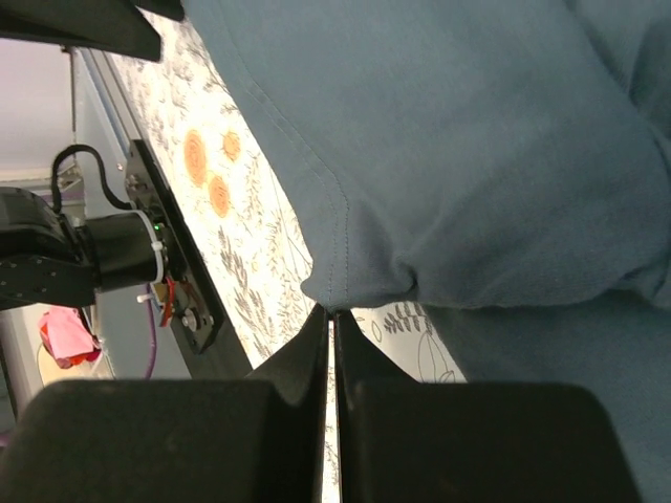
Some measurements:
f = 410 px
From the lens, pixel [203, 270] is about 323 millimetres away.
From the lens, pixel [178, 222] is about 342 millimetres away.
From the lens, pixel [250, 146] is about 231 millimetres away.
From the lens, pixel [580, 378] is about 107 millimetres away.
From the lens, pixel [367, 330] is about 187 millimetres away.
